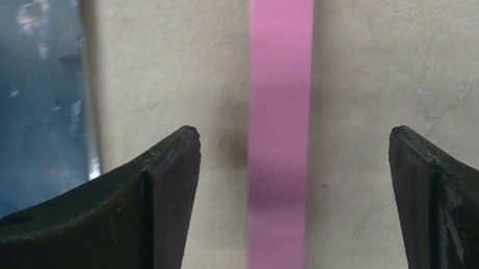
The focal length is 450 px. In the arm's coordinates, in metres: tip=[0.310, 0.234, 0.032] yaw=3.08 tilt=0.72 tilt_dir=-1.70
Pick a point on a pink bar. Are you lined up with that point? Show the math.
Pink bar: at (273, 185)
Where the gripper would land if lowered vertically: (294, 135)
Offset right in the image ≈ -0.007 m
Offset up in the image ≈ -0.018 m
Image right, in the arm's axes = (cos(yaw), sin(yaw)) = (cos(3.08), sin(3.08)) = (-0.998, 0.062)
Image up, in the arm's axes = (-sin(yaw), cos(yaw)) = (-0.062, -0.998)
Move = offset right * image right + offset up * image up = -0.007 * (-0.998, 0.062) + (-0.018) * (-0.062, -0.998) = (0.008, 0.018) m
Goal = tip + move = (0.310, 0.234) + (0.008, 0.018) = (0.318, 0.252) m
Length of the move = sqrt(0.008^2 + 0.018^2) = 0.01970 m
Lined up (within 0.02 m)? 0.01970 < 0.02, so yes
